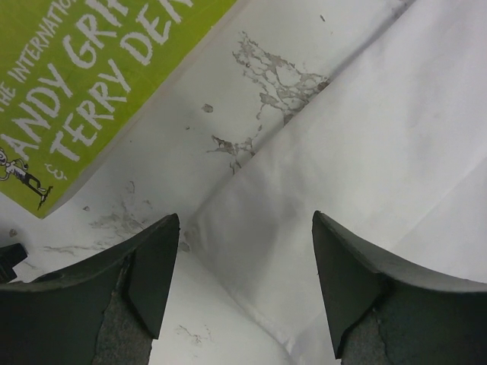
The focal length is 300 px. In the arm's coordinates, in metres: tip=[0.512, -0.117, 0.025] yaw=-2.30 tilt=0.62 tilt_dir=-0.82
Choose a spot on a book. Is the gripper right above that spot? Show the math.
Book: at (85, 64)
Going straight down, the gripper lands at: (243, 213)
Gap right in the picture ≈ -0.048 m
Gap up in the picture ≈ 0.069 m
Picture right, in the arm's axes = (cos(yaw), sin(yaw)) = (cos(-2.30), sin(-2.30)) = (-0.666, -0.746)
Picture up, in the arm's axes = (-sin(yaw), cos(yaw)) = (0.746, -0.666)
Move = gap right × picture right + gap up × picture up = -0.048 × (-0.666, -0.746) + 0.069 × (0.746, -0.666) = (0.083, -0.010) m
Target = tip + move = (0.512, -0.117) + (0.083, -0.010) = (0.595, -0.127) m
Distance to move = √(0.083² + (-0.010)²) = 0.084 m
Lined up (within 0.02 m)? 0.084 ≥ 0.02, so no
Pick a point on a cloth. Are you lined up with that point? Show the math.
Cloth: at (384, 153)
Going straight down, the gripper lands at: (243, 213)
Gap right in the picture ≈ 0.075 m
Gap up in the picture ≈ 0.031 m
Picture right, in the arm's axes = (cos(yaw), sin(yaw)) = (cos(-2.30), sin(-2.30)) = (-0.666, -0.746)
Picture up, in the arm's axes = (-sin(yaw), cos(yaw)) = (0.746, -0.666)
Move = gap right × picture right + gap up × picture up = 0.075 × (-0.666, -0.746) + 0.031 × (0.746, -0.666) = (-0.027, -0.077) m
Target = tip + move = (0.512, -0.117) + (-0.027, -0.077) = (0.485, -0.194) m
Distance to move = √((-0.027)² + (-0.077)²) = 0.082 m
Lined up (within 0.02 m)? 0.082 ≥ 0.02, so no
